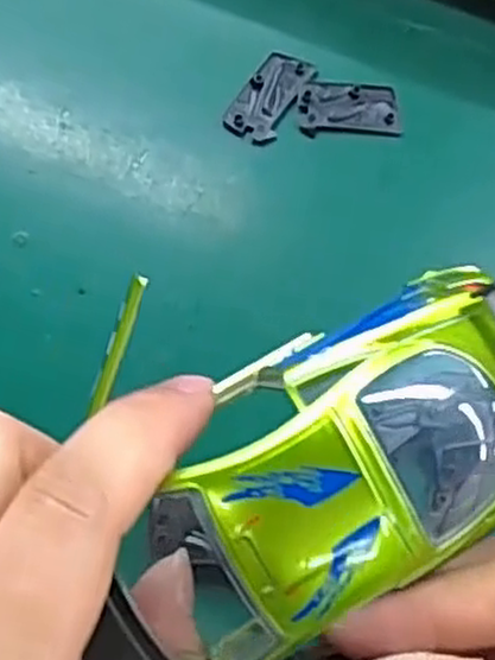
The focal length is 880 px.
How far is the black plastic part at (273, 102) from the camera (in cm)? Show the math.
Edge pixels: (294, 56), (242, 137)
Physical size ≈ 3.1 cm
Size in the image = √((294 - 242)² + (137 - 56)²) = 96 px
Distance from the camera = focal length × physical size / size in the image = 880 × 3.1 / 96 = 28.4 cm
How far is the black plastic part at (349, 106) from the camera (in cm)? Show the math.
Edge pixels: (298, 109), (398, 108)
Physical size ≈ 3.3 cm
Size in the image = √((398 - 298)² + (109 - 108)²) = 100 px
Distance from the camera = focal length × physical size / size in the image = 880 × 3.3 / 100 = 29.0 cm
